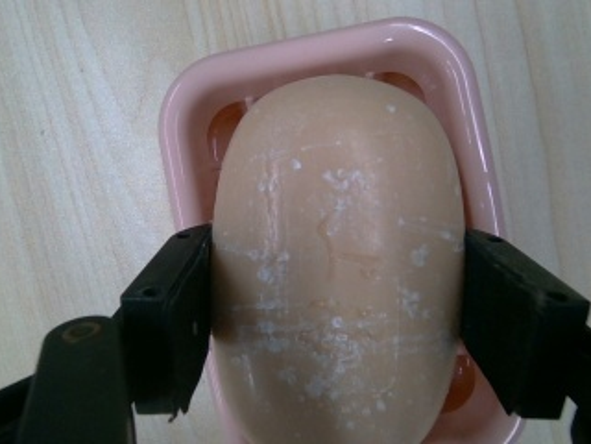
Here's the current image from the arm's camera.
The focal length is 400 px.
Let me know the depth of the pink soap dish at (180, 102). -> about 105 millimeters
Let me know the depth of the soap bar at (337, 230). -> about 74 millimeters
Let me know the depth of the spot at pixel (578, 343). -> about 66 millimeters
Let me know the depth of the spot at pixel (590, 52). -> about 135 millimeters
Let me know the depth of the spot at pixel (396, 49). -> about 105 millimeters
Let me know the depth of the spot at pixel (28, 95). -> about 139 millimeters
